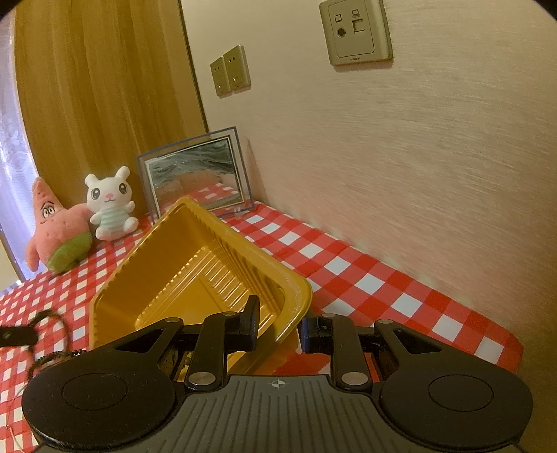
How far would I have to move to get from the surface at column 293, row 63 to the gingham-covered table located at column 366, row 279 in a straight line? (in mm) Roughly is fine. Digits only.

311

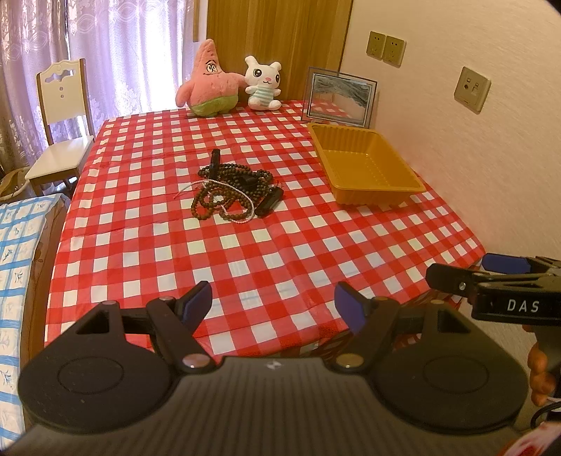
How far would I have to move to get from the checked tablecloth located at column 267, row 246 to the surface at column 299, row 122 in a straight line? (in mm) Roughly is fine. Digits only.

514

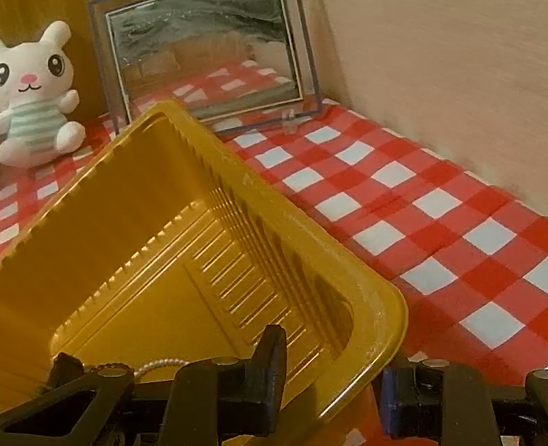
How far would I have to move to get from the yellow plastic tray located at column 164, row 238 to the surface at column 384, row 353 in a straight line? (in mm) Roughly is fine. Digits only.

240

